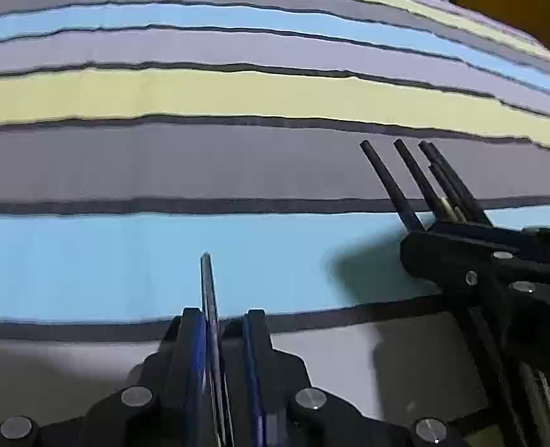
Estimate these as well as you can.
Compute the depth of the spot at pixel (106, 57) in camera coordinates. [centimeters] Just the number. 20.4
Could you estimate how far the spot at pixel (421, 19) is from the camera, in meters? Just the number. 0.358
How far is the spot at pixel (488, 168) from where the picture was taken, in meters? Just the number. 0.214
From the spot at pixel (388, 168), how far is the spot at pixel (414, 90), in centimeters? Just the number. 9.2
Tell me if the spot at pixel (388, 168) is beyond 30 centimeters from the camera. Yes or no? No
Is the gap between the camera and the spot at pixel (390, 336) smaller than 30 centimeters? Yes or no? Yes
